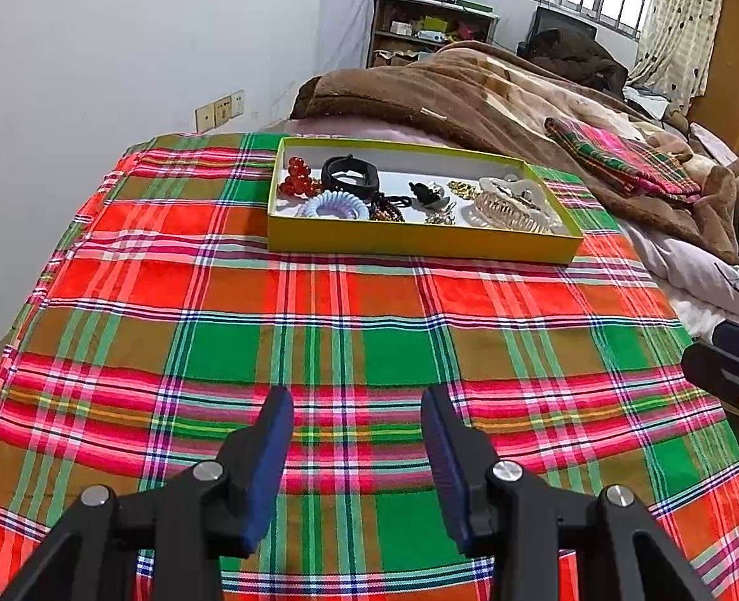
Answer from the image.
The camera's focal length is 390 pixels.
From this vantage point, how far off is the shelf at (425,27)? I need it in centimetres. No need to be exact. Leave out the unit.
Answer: 194
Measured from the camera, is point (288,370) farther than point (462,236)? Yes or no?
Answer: No
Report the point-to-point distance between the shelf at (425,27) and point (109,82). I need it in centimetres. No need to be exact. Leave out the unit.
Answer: 197
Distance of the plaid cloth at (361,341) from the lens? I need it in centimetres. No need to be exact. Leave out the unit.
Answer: 24
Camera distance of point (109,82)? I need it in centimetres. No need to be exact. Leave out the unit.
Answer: 66
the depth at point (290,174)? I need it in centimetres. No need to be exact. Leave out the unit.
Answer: 32
